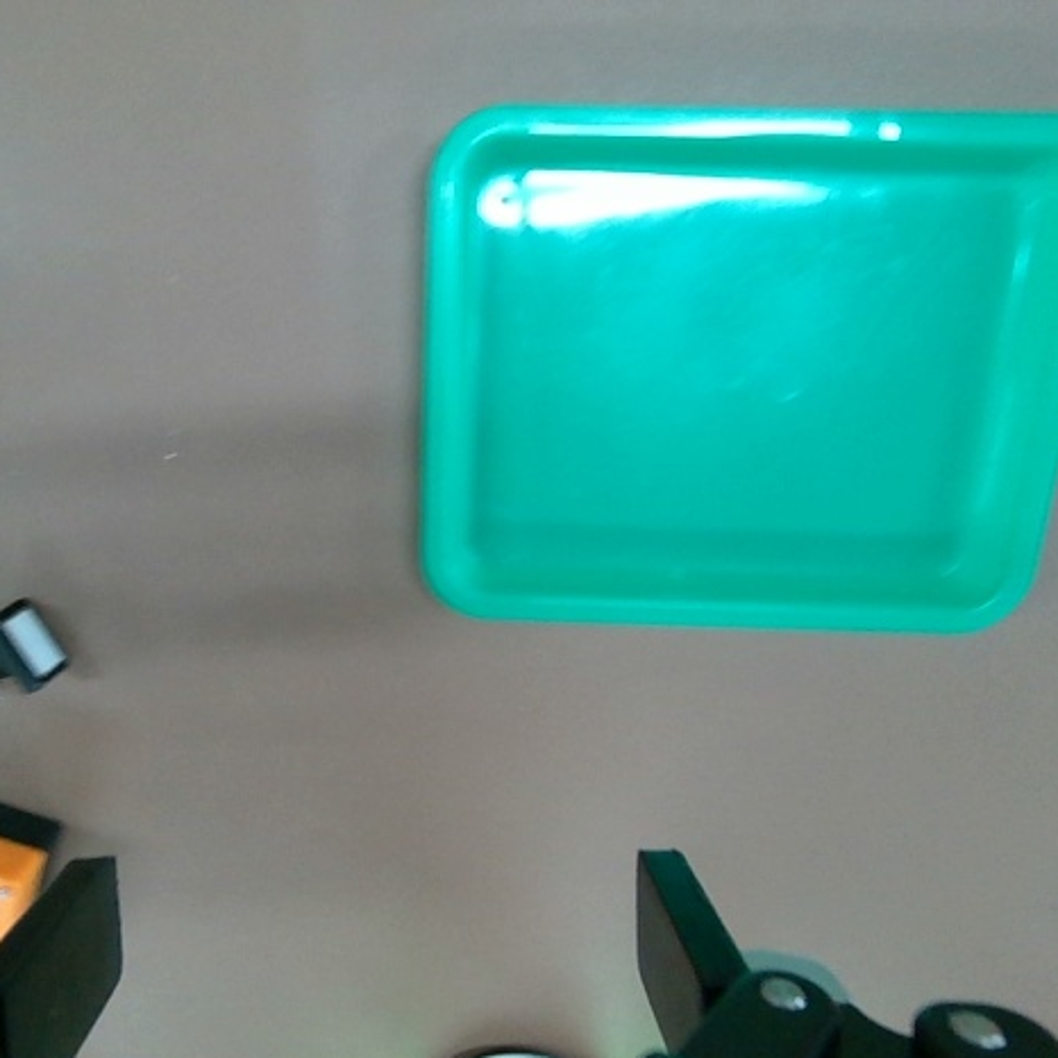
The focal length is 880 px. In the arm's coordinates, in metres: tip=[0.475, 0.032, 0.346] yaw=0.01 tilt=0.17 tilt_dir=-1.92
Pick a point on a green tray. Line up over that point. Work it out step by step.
Green tray: at (757, 353)
Where the gripper would land: (448, 491)
Error right in the picture ≈ 0.165 m
Error up in the picture ≈ 0.072 m
Picture right, in the arm's axes = (cos(yaw), sin(yaw)) = (cos(0.01), sin(0.01)) = (1.000, 0.010)
Picture up, in the arm's axes = (-sin(yaw), cos(yaw)) = (-0.010, 1.000)
Move = error right × picture right + error up × picture up = 0.165 × (1.000, 0.010) + 0.072 × (-0.010, 1.000) = (0.164, 0.074) m
New position = tip + move = (0.475, 0.032) + (0.164, 0.074) = (0.639, 0.106) m
Distance to move = √(0.164² + 0.074²) = 0.180 m
Lined up before the move (within 0.02 m)? 0.180 ≥ 0.02, so no
